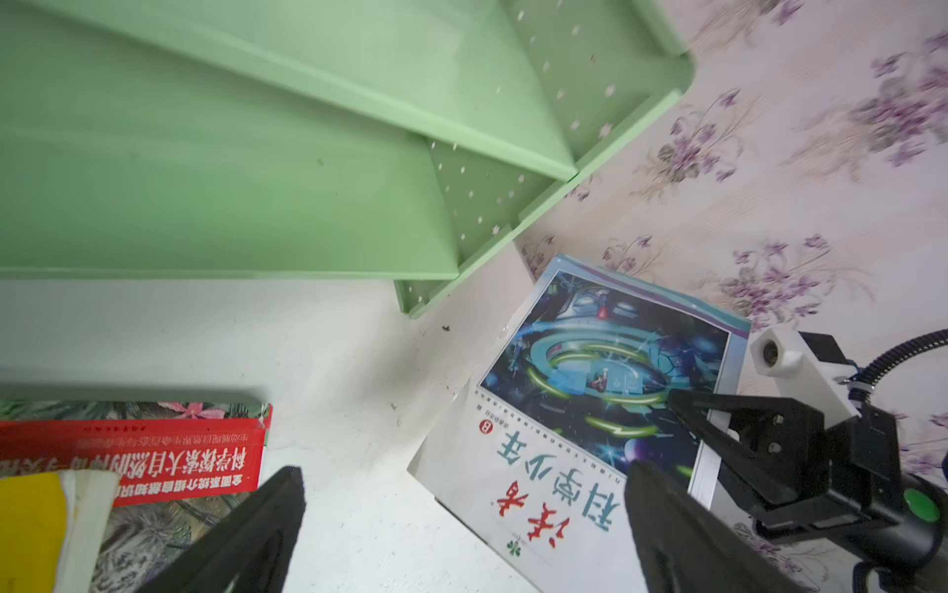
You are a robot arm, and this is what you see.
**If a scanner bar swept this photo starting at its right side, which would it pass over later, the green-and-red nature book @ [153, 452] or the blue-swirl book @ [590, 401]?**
The green-and-red nature book.

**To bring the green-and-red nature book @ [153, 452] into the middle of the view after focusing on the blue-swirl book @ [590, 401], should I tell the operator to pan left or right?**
Left.

